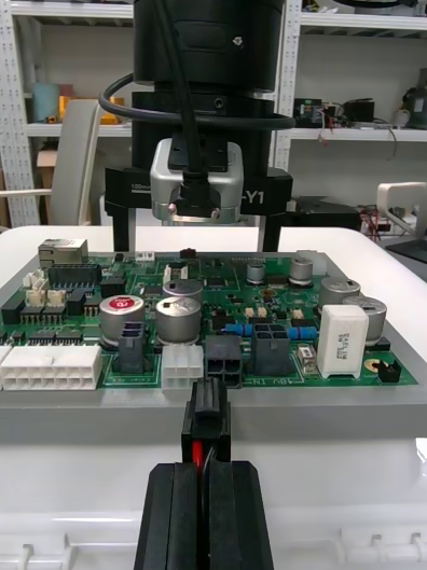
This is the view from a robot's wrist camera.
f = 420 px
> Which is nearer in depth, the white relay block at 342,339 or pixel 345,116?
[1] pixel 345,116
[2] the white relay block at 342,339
[2]
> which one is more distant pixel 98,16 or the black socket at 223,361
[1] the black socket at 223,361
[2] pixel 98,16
[2]
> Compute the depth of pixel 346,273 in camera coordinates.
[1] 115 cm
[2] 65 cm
[2]
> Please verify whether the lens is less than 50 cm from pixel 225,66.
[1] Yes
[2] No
[1]
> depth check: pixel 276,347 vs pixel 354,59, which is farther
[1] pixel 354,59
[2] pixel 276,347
[1]
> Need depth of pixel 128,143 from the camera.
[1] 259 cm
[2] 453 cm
[1]
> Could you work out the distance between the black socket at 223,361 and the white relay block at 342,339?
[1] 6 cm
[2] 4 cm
[2]
